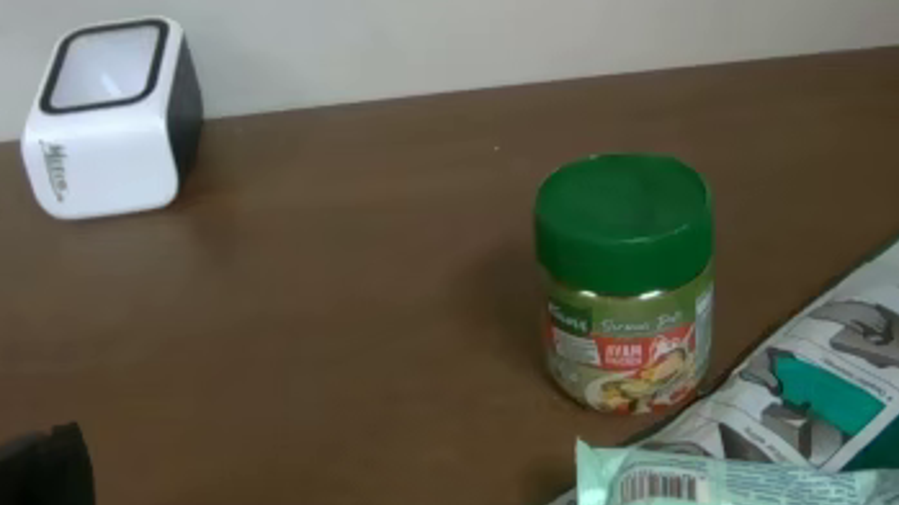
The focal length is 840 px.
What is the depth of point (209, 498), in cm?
31.7
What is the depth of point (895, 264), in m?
0.367
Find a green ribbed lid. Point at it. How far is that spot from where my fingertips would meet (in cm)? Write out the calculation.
Where the fingertips would meet: pixel (480, 487), depth ≈ 9.5 cm
Green ribbed lid: pixel (624, 204), depth ≈ 30.1 cm
Ahead = object depth - fingertip depth = 30.1 - 9.5 = 20.6 cm
Right of the fingertips ≈ 5.1 cm
Down from the fingertips ≈ -2.6 cm
Total distance = sqrt(ahead^2 + right^2 + down^2) = sqrt(20.6^2 + 5.1^2 + (-2.6)^2) = 21.4 cm
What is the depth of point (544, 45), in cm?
61.0
